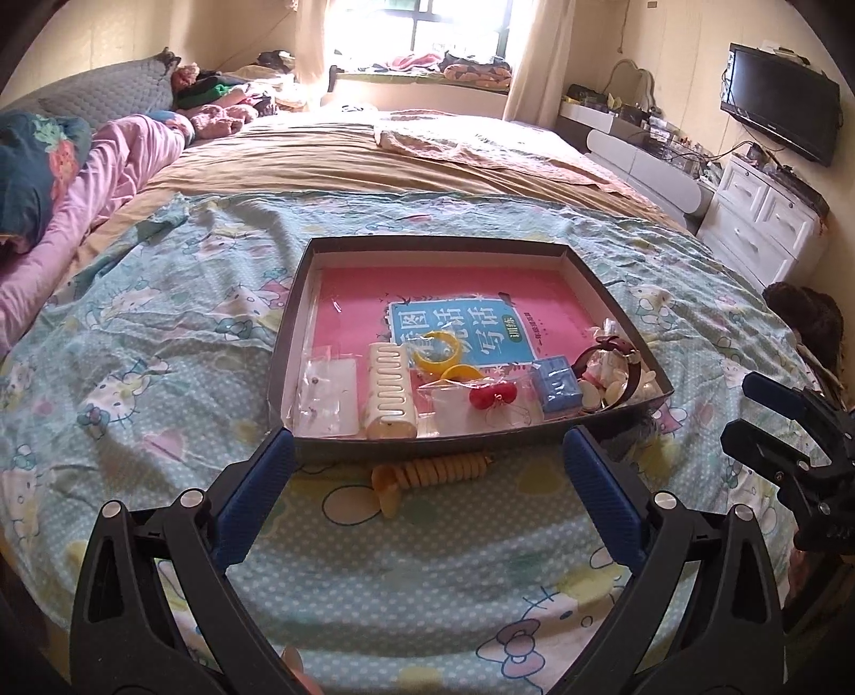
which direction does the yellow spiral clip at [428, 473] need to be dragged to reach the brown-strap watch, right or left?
right
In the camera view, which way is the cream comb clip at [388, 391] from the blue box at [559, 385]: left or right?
left
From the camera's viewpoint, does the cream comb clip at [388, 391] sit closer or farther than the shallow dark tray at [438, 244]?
closer
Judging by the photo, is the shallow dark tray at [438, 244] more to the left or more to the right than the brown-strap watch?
left
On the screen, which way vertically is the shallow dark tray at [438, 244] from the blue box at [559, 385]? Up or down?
up
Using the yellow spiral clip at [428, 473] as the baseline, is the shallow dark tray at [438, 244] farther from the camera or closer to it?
farther
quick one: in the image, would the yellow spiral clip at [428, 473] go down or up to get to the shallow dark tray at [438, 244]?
up
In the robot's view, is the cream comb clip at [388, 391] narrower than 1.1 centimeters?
no
